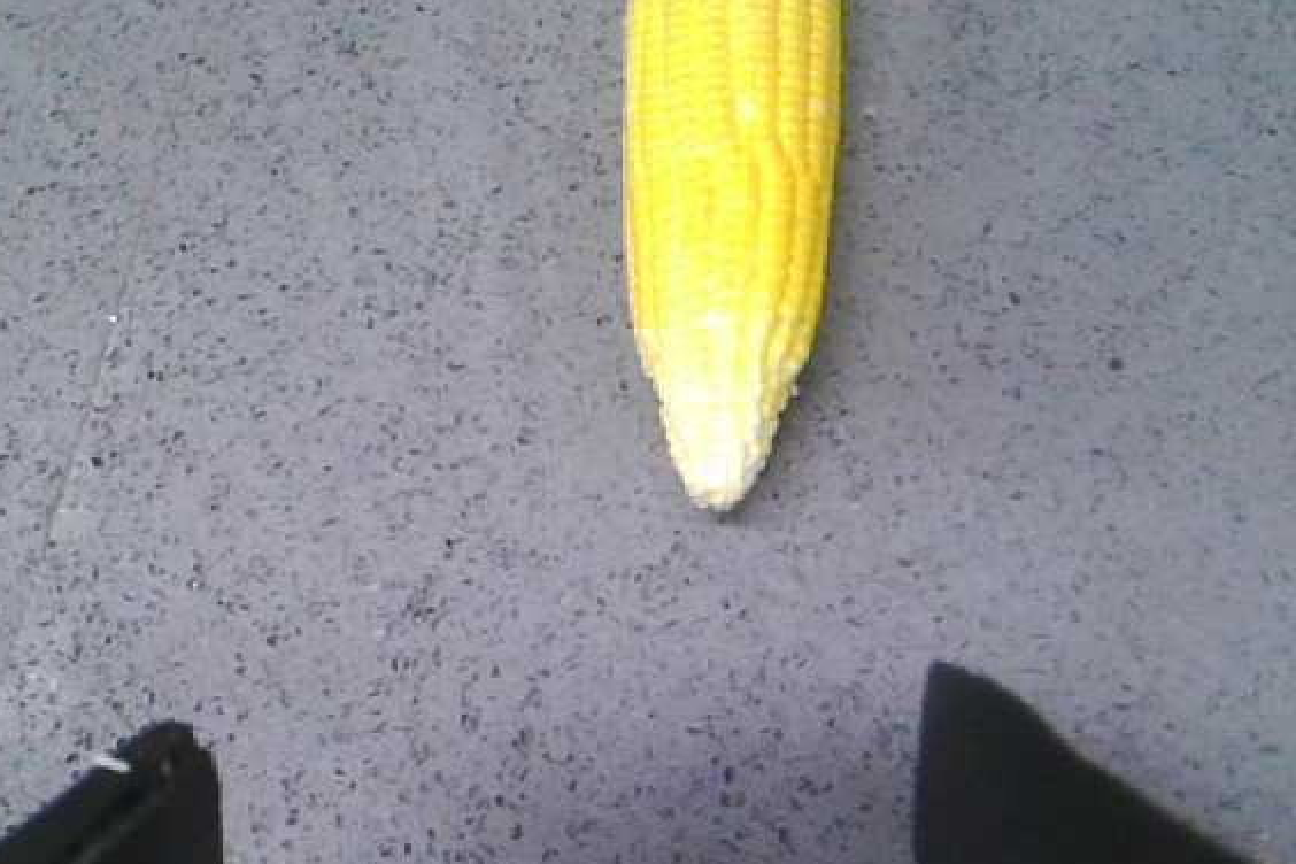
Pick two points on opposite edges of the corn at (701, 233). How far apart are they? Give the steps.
Physical span ≈ 4.3 cm
Edge pixels: (628, 232), (828, 236)
Apparent span = √((828 - 628)² + (236 - 232)²) = 200 px
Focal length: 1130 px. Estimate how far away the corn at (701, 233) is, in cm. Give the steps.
Distance = focal length × physical span / apparent span = 1130 × 4.3 / 200 = 24.3 cm
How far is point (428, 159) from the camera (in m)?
0.29
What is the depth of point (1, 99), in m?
0.31
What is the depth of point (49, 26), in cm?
31.8
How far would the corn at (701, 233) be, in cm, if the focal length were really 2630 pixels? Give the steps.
Distance = focal length × physical span / apparent span = 2630 × 4.3 / 200 = 56.5 cm
